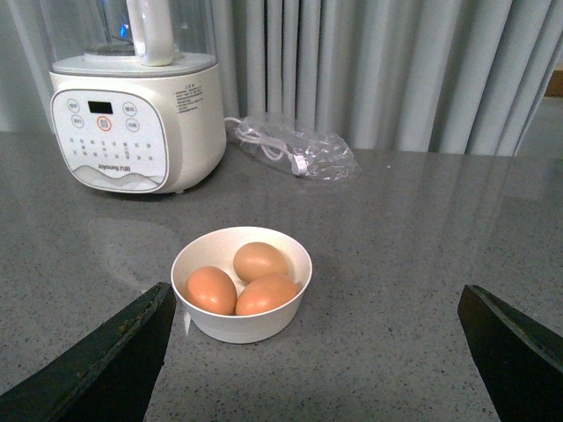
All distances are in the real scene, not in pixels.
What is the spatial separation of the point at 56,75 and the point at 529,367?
0.51 m

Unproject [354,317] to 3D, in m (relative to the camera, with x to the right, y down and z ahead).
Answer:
(0.065, 0.093, 0.317)

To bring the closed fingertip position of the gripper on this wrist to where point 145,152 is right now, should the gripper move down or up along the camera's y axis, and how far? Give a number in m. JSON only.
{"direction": "up", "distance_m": 0.101}

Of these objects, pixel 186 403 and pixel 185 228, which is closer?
pixel 186 403

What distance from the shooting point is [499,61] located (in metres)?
0.61

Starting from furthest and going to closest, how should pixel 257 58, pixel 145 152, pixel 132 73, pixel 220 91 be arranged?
pixel 257 58 > pixel 220 91 > pixel 145 152 > pixel 132 73

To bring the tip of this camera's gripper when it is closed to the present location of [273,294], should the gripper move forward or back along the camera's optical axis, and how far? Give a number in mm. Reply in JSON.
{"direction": "forward", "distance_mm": 177}

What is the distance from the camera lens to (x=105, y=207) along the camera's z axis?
0.48 m

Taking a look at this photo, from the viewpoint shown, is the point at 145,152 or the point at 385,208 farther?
the point at 385,208

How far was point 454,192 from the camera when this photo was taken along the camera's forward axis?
54.4cm

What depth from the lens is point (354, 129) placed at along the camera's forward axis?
71.3 cm

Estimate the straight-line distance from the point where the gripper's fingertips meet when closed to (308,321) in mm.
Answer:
225

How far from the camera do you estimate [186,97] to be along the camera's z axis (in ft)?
1.44

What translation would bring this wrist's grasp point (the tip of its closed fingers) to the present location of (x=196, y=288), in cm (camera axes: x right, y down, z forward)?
(-7.8, 3.8, 18.6)

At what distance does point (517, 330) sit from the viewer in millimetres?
78

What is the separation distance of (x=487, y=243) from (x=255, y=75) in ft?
1.57

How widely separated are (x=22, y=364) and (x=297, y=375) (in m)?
0.21

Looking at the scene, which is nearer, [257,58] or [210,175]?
[210,175]

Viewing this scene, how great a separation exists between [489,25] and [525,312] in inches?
19.18

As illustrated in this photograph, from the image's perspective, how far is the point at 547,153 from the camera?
0.71m

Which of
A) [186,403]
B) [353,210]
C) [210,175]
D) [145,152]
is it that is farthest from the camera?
[210,175]

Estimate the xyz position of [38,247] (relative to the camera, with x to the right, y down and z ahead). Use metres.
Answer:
(-0.282, 0.037, 0.400)

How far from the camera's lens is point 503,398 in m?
0.08

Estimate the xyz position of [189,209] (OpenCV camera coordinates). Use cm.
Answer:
(-12.7, -0.8, 48.0)

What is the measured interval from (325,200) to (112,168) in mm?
294

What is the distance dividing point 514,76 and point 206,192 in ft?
1.86

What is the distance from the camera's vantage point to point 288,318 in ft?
0.94
